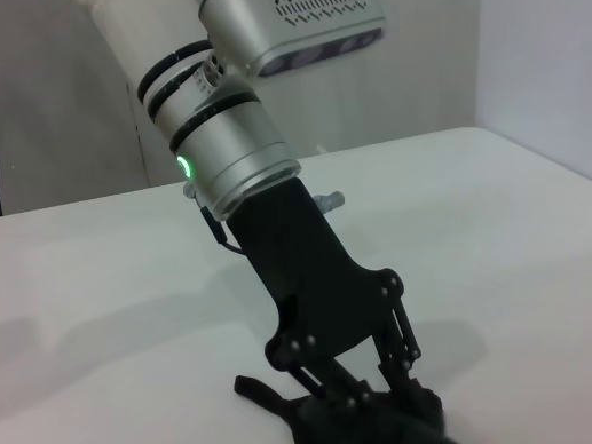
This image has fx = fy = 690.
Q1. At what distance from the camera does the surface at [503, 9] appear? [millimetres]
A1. It's roughly 762 millimetres from the lens.

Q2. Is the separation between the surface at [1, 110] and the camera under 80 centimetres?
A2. No.

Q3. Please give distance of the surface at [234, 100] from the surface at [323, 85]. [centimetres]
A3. Looks like 119.5 centimetres.

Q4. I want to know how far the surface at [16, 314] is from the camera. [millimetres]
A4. Approximately 544 millimetres.

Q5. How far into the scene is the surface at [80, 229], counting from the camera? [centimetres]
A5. Estimated at 67.5 centimetres.

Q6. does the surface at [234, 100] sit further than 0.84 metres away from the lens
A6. No.

